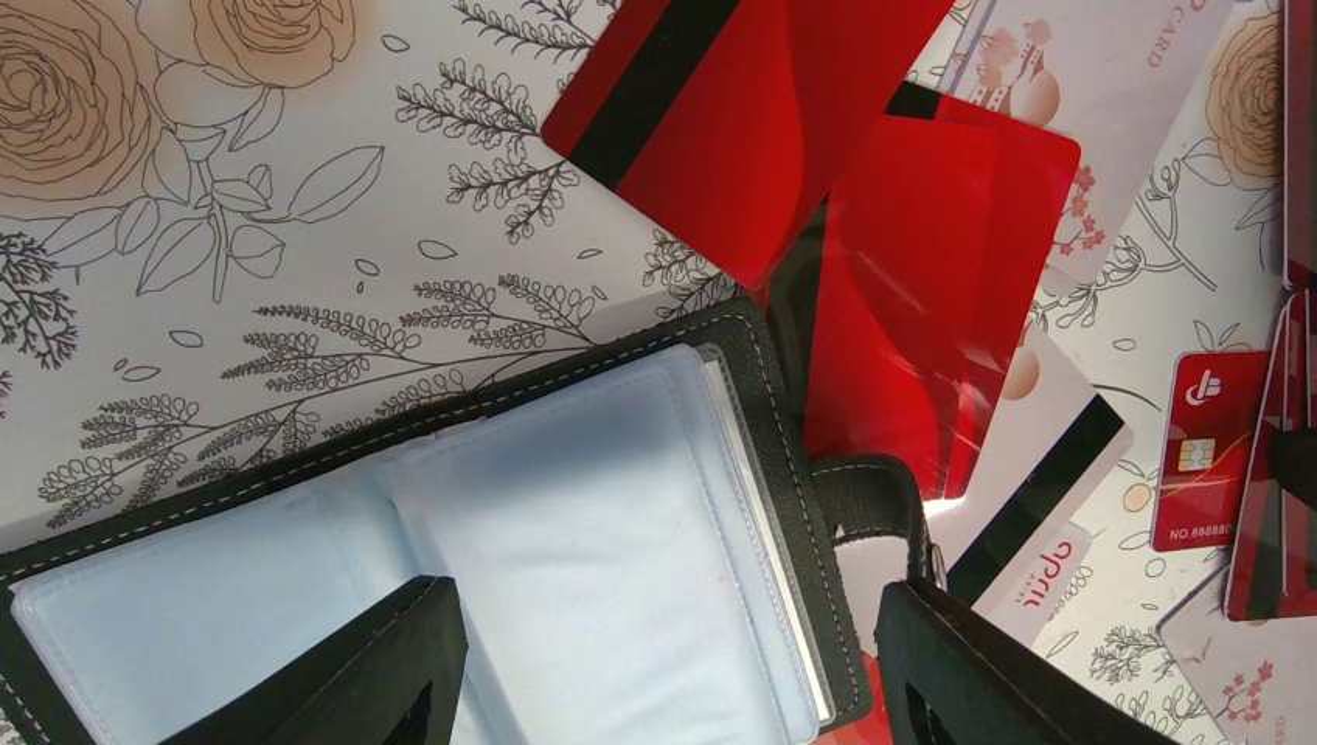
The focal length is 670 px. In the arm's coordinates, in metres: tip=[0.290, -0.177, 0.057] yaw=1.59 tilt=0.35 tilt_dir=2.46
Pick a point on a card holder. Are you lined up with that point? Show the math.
Card holder: pixel (564, 489)
Spot straight below the gripper: (629, 515)
Offset right in the picture: about -0.012 m
Offset up in the picture: about 0.006 m
Picture right, in the arm's axes = (cos(yaw), sin(yaw)) = (cos(1.59), sin(1.59)) = (-0.019, 1.000)
Picture up, in the arm's axes = (-sin(yaw), cos(yaw)) = (-1.000, -0.019)
Move = offset right * picture right + offset up * picture up = -0.012 * (-0.019, 1.000) + 0.006 * (-1.000, -0.019) = (-0.006, -0.012) m
New position = tip + move = (0.290, -0.177) + (-0.006, -0.012) = (0.284, -0.189) m
Distance to move = sqrt((-0.006)^2 + (-0.012)^2) = 0.013 m
Lined up (within 0.02 m)? 0.013 < 0.02, so yes
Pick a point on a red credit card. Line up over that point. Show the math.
Red credit card: pixel (1218, 376)
Spot straight below the gripper: (629, 515)
Offset right in the picture: about 0.157 m
Offset up in the picture: about 0.017 m
Picture right, in the arm's axes = (cos(yaw), sin(yaw)) = (cos(1.59), sin(1.59)) = (-0.019, 1.000)
Picture up, in the arm's axes = (-sin(yaw), cos(yaw)) = (-1.000, -0.019)
Move = offset right * picture right + offset up * picture up = 0.157 * (-0.019, 1.000) + 0.017 * (-1.000, -0.019) = (-0.020, 0.157) m
New position = tip + move = (0.290, -0.177) + (-0.020, 0.157) = (0.270, -0.020) m
Distance to move = sqrt((-0.020)^2 + 0.157^2) = 0.158 m
Already lined up (within 0.02 m)? 0.158 >= 0.02, so no
